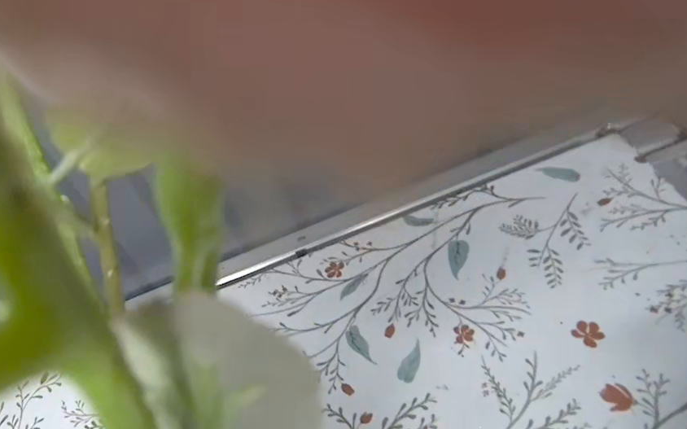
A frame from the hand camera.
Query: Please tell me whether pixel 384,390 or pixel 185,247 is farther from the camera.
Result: pixel 384,390
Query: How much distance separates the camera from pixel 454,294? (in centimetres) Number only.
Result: 44.3
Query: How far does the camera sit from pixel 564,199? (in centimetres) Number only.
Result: 47.4
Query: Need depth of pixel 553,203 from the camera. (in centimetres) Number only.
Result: 47.3
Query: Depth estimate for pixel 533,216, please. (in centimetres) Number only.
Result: 47.2
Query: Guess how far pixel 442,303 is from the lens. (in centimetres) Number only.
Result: 44.1
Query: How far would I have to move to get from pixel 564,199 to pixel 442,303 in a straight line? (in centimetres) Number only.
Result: 12.0
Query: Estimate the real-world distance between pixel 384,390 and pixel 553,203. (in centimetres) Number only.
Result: 18.7
